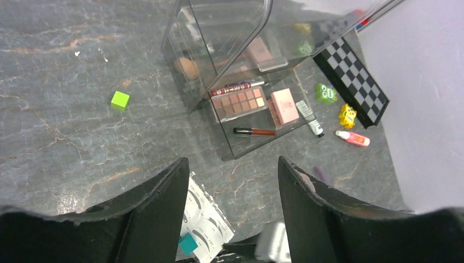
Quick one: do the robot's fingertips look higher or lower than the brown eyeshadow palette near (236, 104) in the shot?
lower

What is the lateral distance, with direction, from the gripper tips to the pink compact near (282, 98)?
right by 10.9 centimetres

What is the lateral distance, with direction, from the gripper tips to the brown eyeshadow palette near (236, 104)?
right by 0.5 centimetres

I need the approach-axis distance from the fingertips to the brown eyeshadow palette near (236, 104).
27.3 centimetres

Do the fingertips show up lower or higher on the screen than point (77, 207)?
higher

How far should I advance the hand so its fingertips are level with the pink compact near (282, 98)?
31.4 centimetres

